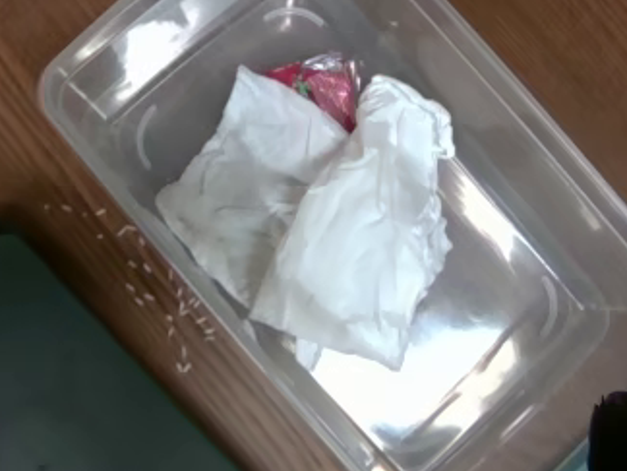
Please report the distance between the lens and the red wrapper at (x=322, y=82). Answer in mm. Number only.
382
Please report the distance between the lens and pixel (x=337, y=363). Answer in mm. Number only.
397
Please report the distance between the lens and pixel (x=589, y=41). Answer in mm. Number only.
431
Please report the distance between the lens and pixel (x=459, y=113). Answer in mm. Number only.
391
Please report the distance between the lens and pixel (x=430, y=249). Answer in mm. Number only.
363
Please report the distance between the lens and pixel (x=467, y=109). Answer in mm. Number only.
374
